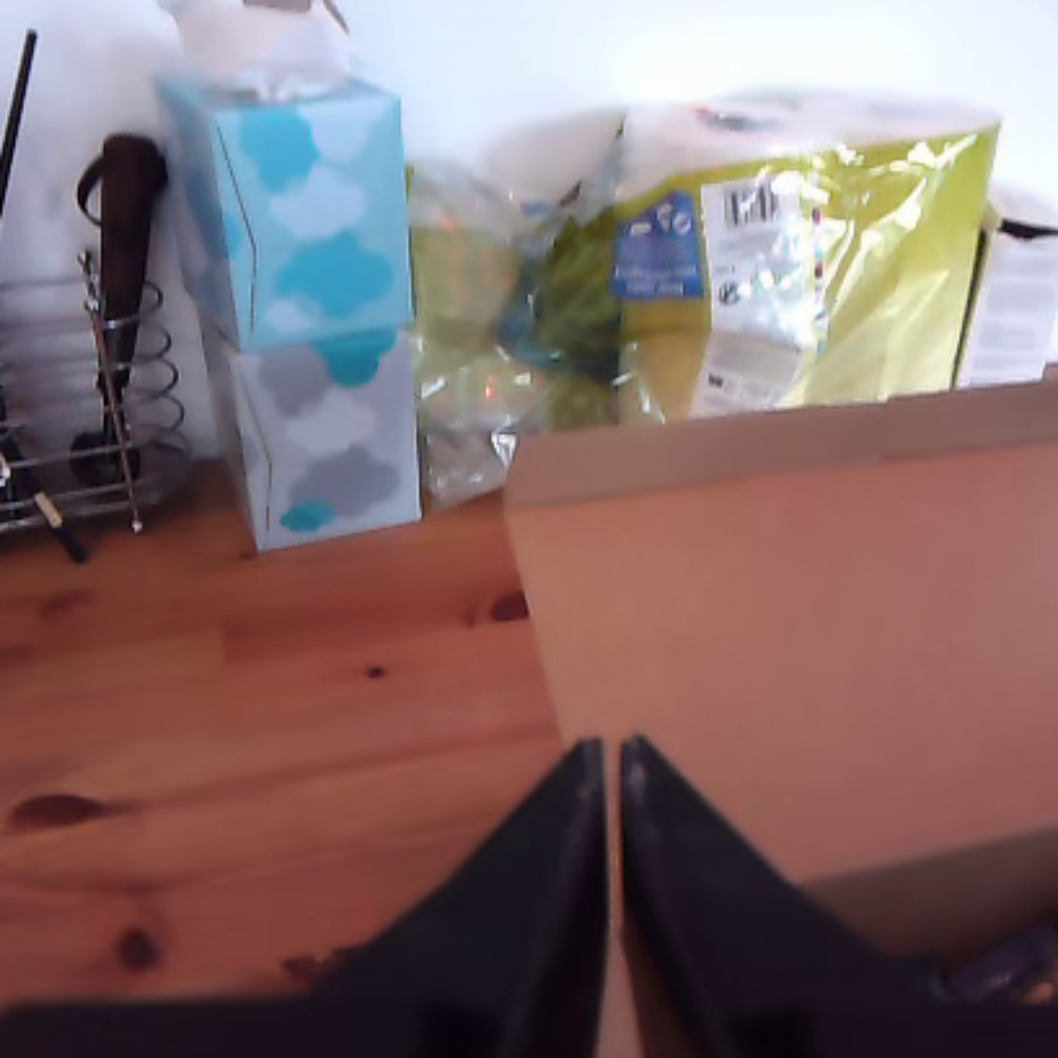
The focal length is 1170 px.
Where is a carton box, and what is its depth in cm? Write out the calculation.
Pixel: (904, 635)
Edge pixels: (934, 396), (964, 953)
Span in pixels = √((964 − 934)² + (953 − 396)²) = 558 px
True span ≈ 18.8 cm
Distance = focal length × true span / span in pixels = 1170 × 18.8 / 558 = 39.4 cm
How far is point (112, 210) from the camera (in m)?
0.621
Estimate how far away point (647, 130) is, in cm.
66.5
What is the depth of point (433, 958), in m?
0.085
